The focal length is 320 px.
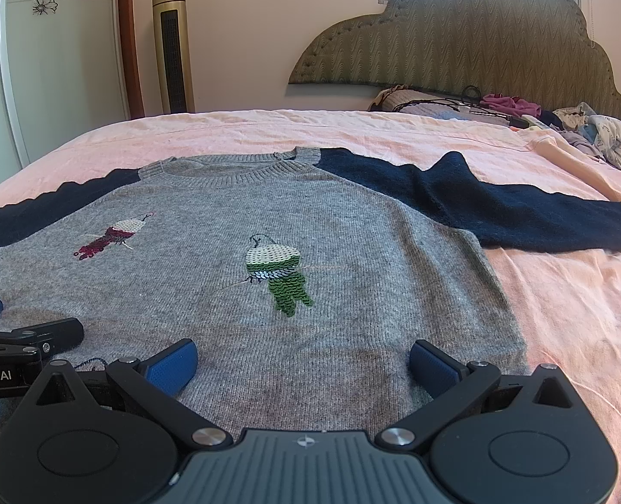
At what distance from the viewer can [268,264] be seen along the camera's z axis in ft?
0.628

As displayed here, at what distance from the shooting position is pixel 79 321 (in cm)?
14.7

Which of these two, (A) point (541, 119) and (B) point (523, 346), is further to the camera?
(A) point (541, 119)

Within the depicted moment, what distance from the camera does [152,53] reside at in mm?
1107

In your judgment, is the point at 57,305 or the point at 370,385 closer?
the point at 370,385

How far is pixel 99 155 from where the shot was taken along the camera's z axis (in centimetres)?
41.6

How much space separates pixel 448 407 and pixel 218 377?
0.096 meters

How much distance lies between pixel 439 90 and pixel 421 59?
0.155 meters

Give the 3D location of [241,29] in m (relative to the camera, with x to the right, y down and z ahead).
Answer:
(-0.275, -0.917, 1.061)

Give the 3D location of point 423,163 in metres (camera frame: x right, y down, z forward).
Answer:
(0.129, -0.102, 0.343)

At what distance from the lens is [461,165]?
10.57 inches

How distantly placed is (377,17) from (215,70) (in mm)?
697

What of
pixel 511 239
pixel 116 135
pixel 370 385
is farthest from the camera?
pixel 116 135

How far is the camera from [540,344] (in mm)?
132

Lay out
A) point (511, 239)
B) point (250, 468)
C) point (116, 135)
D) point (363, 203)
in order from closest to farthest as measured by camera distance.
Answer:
1. point (250, 468)
2. point (511, 239)
3. point (363, 203)
4. point (116, 135)

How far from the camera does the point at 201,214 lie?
24.5 centimetres

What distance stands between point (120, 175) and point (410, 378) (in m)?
0.352

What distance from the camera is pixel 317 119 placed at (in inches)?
20.59

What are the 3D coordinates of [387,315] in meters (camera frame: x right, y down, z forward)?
(0.039, 0.032, 0.156)

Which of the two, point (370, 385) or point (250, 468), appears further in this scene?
point (370, 385)

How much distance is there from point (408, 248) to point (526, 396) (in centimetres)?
14.7

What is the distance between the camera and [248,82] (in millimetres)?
1201

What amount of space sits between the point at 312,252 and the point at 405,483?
0.549 feet
